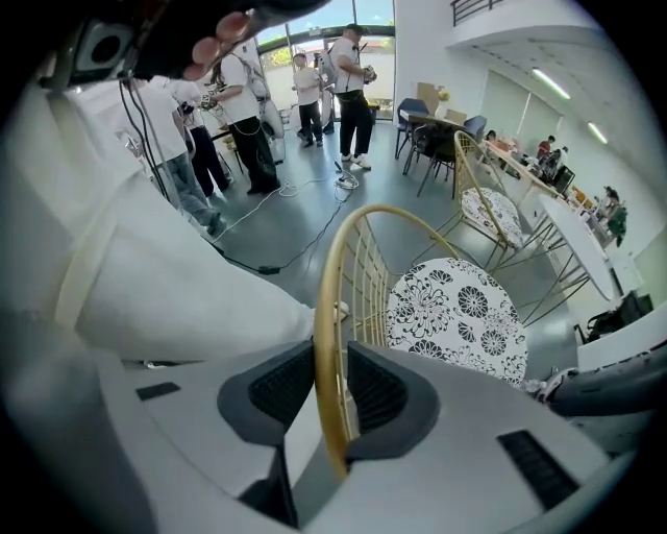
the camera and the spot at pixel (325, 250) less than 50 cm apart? No.
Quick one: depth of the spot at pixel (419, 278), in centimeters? 37.5 cm.
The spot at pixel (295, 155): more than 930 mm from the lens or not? Yes.
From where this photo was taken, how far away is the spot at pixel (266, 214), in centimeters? 141.4 cm.
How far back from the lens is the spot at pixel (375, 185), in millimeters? 1512 mm.
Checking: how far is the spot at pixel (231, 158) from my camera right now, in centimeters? 262.2 cm.
